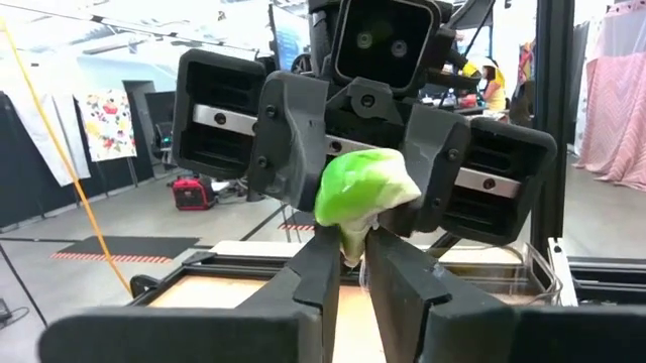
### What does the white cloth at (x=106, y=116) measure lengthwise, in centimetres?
Approx. 110.3cm

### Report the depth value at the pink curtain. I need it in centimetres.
Approx. 335.6cm

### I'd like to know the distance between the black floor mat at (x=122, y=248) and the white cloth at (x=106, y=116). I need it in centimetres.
Approx. 311.5cm

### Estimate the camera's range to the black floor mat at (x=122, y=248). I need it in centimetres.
Approx. 328.5cm

